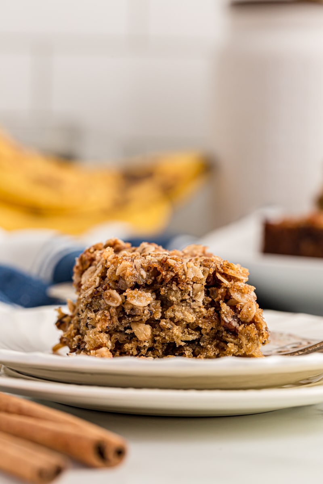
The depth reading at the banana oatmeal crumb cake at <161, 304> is 388mm.
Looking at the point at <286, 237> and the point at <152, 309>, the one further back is the point at <286, 237>.
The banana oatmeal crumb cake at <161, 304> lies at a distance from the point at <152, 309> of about 4mm.
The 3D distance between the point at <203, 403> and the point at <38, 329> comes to 85mm.
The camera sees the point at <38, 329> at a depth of 411mm.
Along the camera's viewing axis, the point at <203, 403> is 357mm out.
